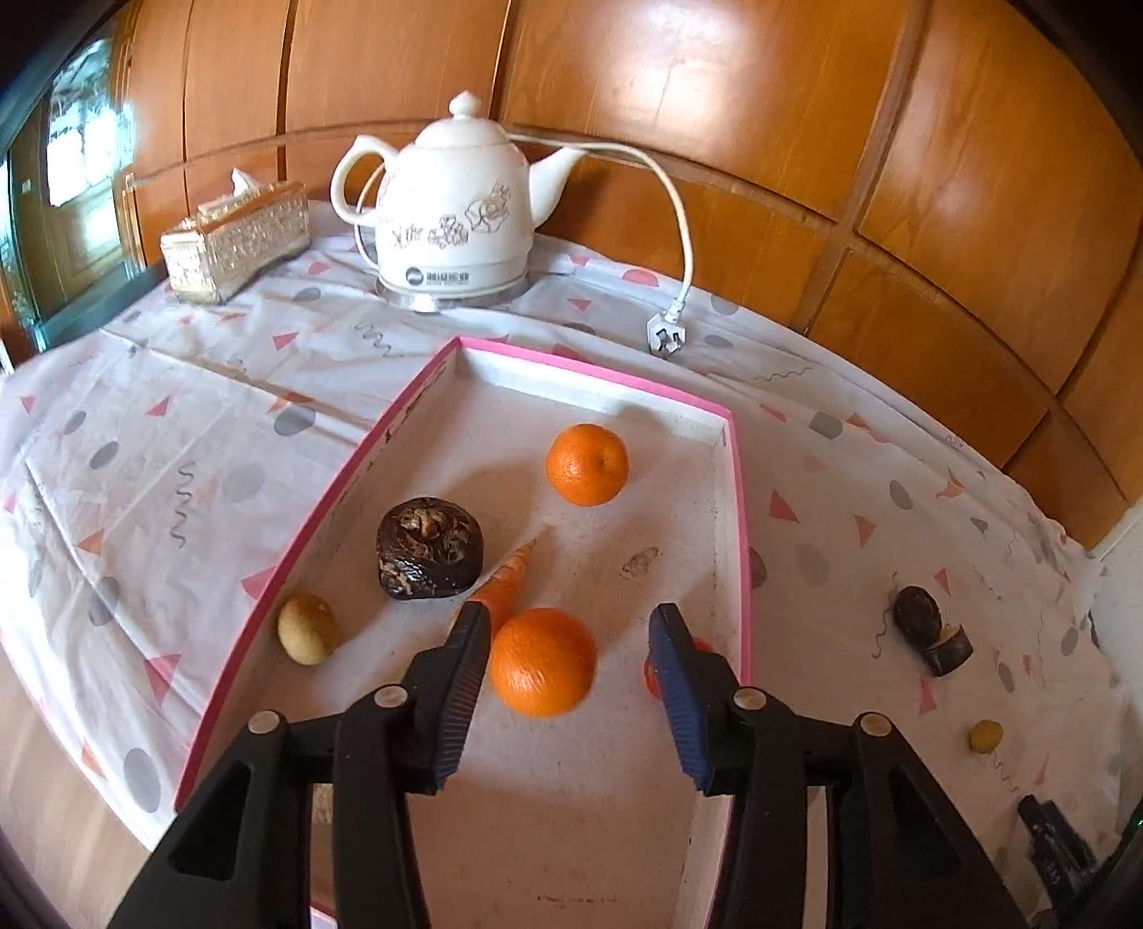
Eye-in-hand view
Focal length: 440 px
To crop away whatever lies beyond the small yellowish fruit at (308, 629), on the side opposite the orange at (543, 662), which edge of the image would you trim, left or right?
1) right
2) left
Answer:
2) left
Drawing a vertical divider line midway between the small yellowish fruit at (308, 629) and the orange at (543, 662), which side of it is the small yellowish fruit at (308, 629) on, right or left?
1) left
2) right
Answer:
1) left
